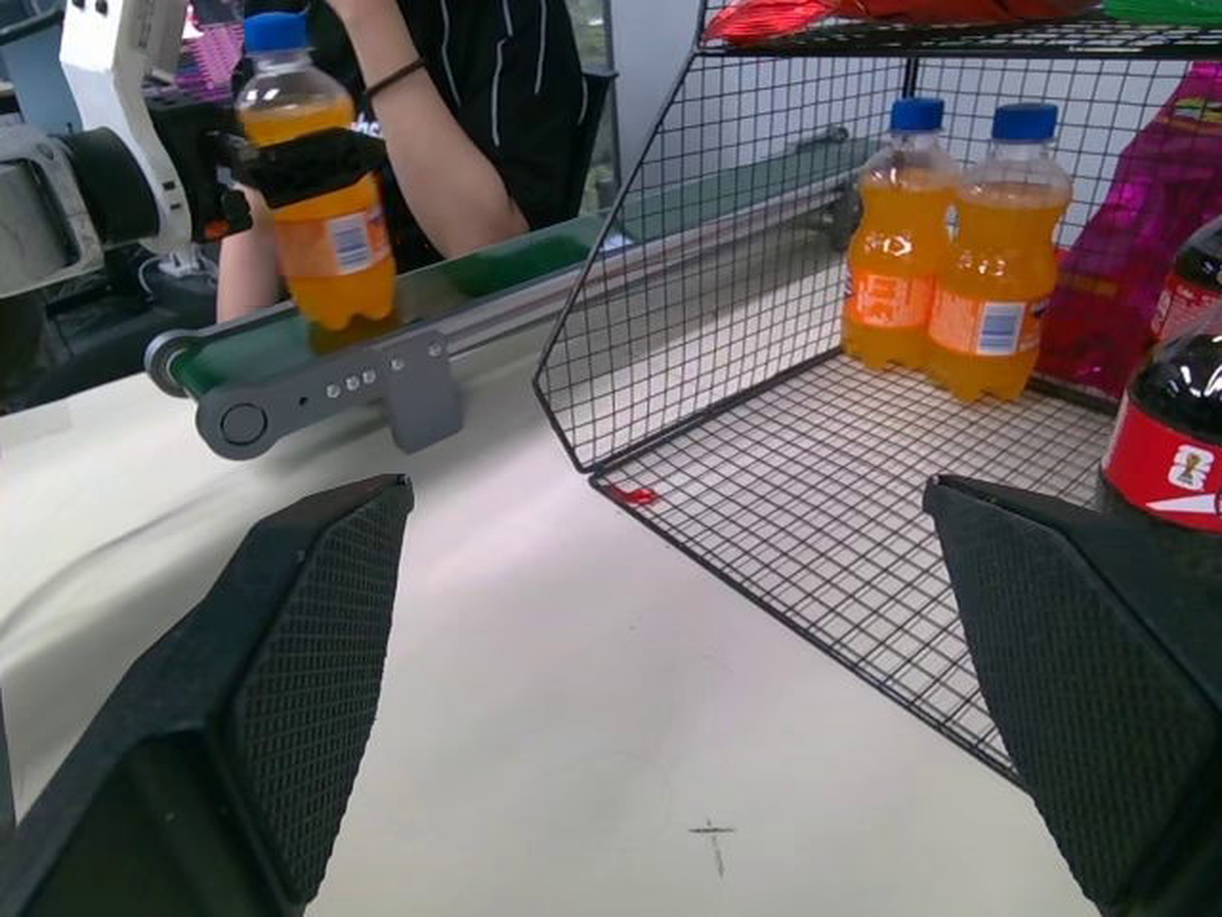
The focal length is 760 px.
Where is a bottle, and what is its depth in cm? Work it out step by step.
Position in the image: (1012, 199)
Edges: (973, 400), (1033, 104)
Apparent size = √((1033 − 973)² + (400 − 104)²) = 302 px
Physical size ≈ 15.8 cm
Depth = focal length × physical size / apparent size = 760 × 15.8 / 302 = 39.8 cm
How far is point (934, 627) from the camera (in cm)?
31.0
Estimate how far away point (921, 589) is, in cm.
32.8
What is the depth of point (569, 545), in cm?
37.1
